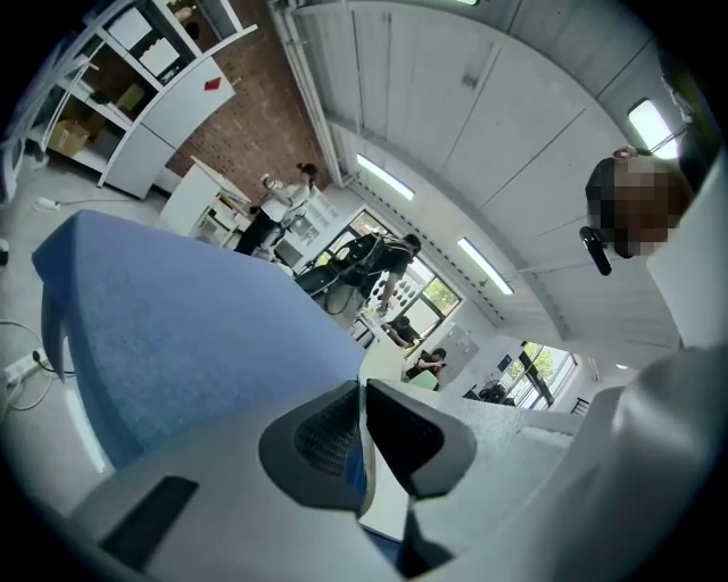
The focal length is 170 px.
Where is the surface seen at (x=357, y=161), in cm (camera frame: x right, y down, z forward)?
(-13.5, -289.1, 330.8)

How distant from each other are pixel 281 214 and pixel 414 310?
368.6cm

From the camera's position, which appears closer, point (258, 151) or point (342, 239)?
point (258, 151)

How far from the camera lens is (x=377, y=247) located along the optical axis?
3.989 feet

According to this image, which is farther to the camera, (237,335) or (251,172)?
(251,172)

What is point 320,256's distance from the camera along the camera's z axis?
178.92 inches

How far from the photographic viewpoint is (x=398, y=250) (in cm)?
128.4

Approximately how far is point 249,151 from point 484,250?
14.337 ft

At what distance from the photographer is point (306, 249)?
4.115 metres

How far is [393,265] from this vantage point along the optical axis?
4.230 feet

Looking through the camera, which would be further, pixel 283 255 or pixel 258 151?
pixel 283 255

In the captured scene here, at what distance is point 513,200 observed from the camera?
149.6 cm

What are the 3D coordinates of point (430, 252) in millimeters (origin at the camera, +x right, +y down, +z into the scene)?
(1620, -926, 3960)

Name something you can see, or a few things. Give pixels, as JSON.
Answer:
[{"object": "blue tabletop", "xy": [170, 331]}]

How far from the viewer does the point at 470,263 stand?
128.46 inches

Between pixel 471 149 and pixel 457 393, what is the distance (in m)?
4.917

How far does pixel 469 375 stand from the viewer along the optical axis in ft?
12.262

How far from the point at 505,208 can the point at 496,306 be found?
2.795 meters
